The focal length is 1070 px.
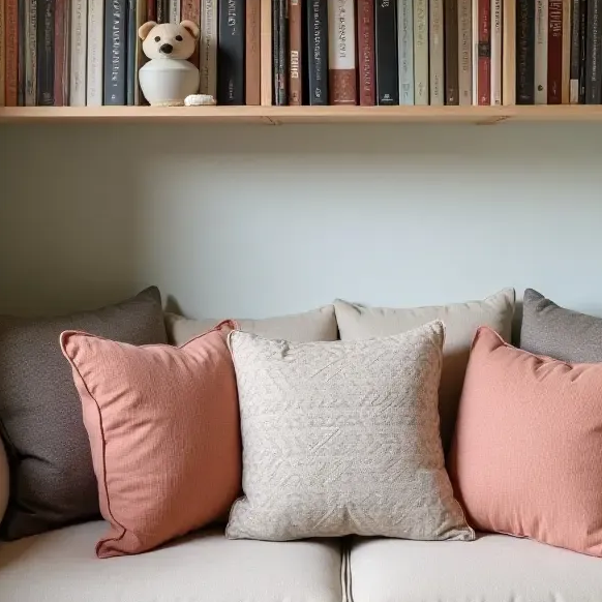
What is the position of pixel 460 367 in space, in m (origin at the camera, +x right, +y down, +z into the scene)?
(0.39, 0.16, 2.58)

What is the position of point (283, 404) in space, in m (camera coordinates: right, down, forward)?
(-0.04, 0.22, 2.32)

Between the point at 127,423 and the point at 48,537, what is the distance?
0.33m

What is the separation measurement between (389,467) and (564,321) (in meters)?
0.63

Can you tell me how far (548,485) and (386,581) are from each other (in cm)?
40

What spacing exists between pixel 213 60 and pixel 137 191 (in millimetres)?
465

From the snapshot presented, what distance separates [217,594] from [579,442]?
0.79 metres

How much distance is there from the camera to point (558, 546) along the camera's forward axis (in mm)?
2241

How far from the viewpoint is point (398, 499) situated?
227 centimetres

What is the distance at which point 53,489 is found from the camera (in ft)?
7.85

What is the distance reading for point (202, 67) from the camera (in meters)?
2.53

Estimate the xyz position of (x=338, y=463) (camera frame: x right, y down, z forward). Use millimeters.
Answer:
(80, 341, 2272)

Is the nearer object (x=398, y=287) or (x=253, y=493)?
(x=253, y=493)

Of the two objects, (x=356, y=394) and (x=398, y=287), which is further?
(x=398, y=287)

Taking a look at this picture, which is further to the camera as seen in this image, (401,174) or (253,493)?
(401,174)

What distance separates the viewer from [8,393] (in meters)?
2.42

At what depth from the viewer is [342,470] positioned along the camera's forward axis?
2.27 meters

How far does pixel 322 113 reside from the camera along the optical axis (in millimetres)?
2468

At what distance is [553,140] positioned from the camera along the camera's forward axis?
2774mm

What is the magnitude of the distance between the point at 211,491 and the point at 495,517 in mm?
609

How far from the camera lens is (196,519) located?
2316mm
